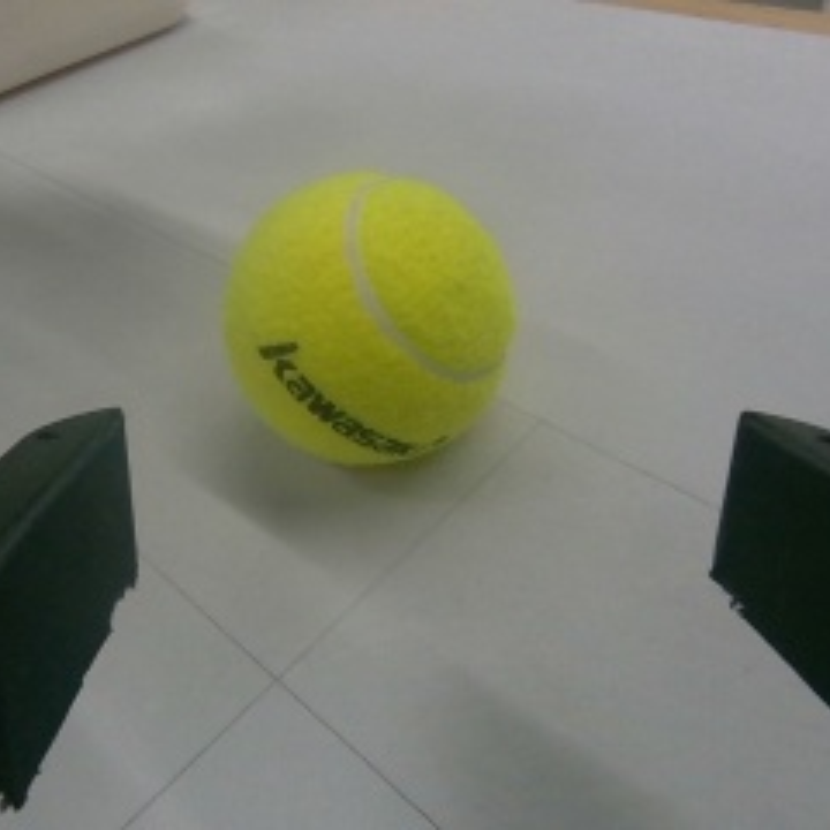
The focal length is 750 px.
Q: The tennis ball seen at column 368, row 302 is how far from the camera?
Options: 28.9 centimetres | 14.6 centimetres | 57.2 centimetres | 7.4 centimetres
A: 14.6 centimetres
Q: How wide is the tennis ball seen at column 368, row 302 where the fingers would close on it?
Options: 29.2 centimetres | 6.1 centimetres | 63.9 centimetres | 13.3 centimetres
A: 6.1 centimetres
